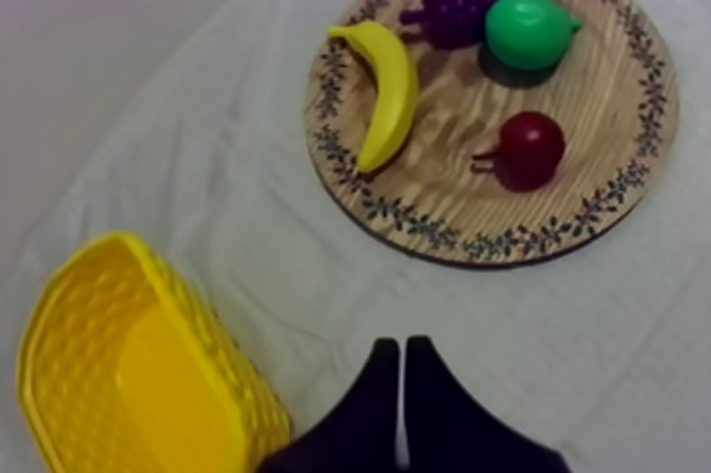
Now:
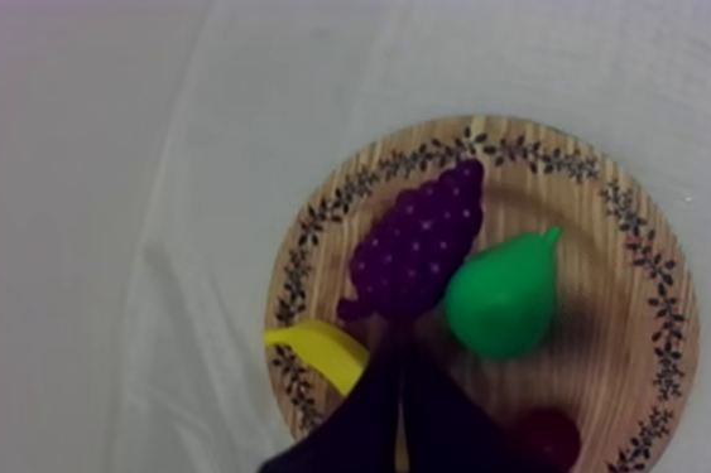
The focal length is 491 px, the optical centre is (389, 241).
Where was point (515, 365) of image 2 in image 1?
[522, 94]
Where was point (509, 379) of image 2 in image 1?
[514, 103]
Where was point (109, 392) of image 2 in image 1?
[148, 84]
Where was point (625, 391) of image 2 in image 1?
[612, 138]
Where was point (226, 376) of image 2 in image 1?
[269, 74]
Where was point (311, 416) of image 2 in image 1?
[330, 100]
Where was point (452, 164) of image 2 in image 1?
out of view
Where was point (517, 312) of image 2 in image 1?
[538, 25]
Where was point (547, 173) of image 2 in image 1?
out of view
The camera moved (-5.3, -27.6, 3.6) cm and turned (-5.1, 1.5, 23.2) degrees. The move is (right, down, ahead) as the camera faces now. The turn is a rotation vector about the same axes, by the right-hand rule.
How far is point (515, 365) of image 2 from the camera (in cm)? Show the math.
Match in image 1: (522, 94)
Lens distortion: too large to triangulate
Depth ≈ 33.5 cm
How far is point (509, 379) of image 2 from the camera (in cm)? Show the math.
Match in image 1: (514, 103)
Lens distortion: too large to triangulate
Depth ≈ 33.6 cm
